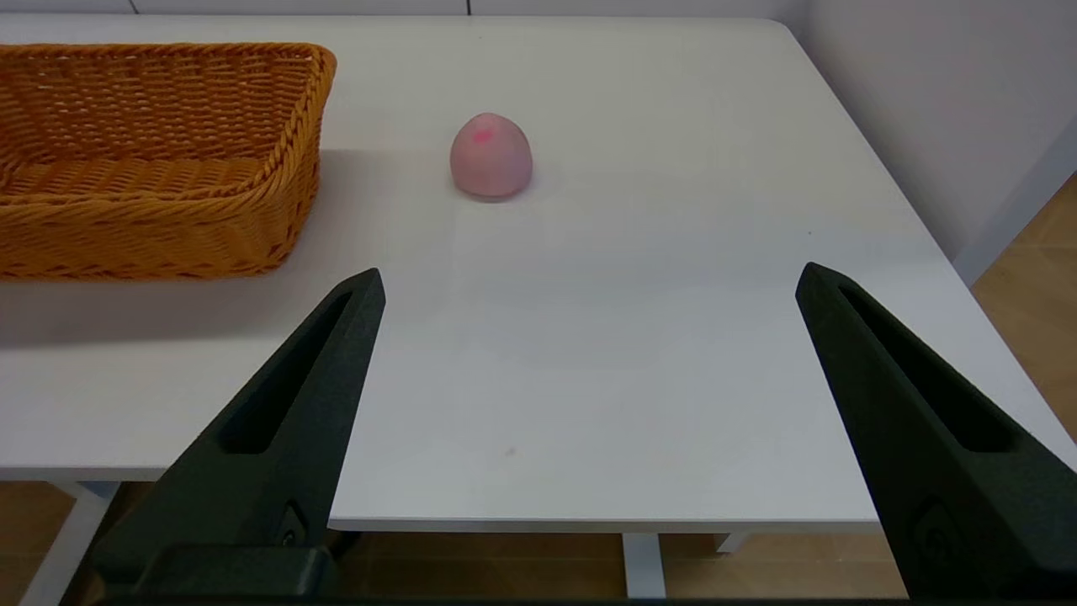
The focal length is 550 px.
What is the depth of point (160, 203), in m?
0.293
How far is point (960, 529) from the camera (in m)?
0.072
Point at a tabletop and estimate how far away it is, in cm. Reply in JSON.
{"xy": [589, 361], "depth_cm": 30.9}
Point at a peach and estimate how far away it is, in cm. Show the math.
Pixel: (491, 157)
Endpoints: (491, 113), (491, 201)
Apparent size = 201 - 113 = 88 px
Actual size ~ 6.3 cm
Depth = focal length * actual size / apparent size = 550 * 6.3 / 88 = 39.4 cm
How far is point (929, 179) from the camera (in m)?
0.410
